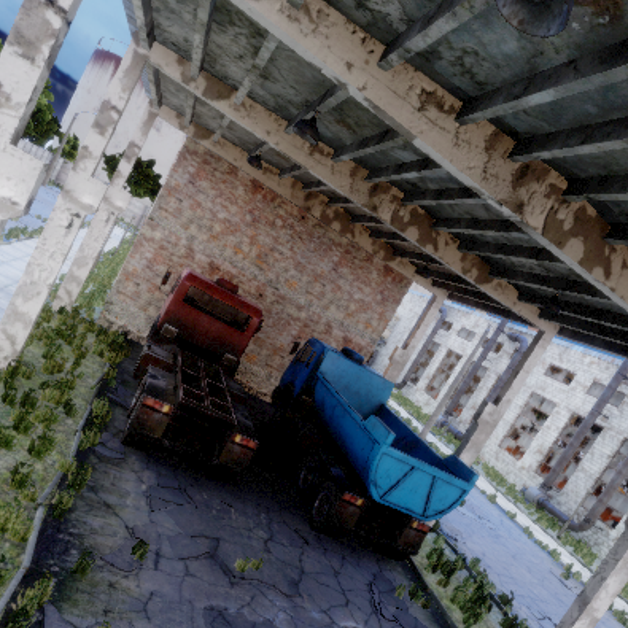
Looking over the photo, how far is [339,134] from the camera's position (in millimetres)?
11636

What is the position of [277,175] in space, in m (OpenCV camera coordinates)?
(-1.31, -4.92, 19.63)

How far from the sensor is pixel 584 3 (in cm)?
457

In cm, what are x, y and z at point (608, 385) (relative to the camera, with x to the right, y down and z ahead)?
(1911, 476, 3213)

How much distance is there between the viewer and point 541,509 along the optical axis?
31.2m

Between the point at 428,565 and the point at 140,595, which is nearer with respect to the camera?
the point at 140,595

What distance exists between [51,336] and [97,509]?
805 cm

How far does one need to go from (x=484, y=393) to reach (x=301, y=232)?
2947 centimetres

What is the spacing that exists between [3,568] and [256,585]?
4.16m

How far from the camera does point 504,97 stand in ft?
20.4

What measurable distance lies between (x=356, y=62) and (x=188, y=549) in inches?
317

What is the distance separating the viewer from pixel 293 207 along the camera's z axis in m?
20.7

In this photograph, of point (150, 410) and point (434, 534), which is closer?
point (150, 410)

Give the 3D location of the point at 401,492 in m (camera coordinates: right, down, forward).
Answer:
(2.07, 4.23, 11.47)

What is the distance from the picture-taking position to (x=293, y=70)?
9.38m

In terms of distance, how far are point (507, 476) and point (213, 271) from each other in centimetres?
2843

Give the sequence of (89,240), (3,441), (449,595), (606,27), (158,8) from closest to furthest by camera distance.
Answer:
(606,27)
(3,441)
(158,8)
(449,595)
(89,240)

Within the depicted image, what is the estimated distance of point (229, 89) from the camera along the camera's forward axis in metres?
12.1

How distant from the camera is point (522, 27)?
3.92m

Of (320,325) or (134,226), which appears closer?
(320,325)

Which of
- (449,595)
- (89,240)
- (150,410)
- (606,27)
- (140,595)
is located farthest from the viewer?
(89,240)

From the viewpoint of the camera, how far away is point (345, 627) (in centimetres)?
887

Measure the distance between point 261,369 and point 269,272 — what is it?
13.4ft
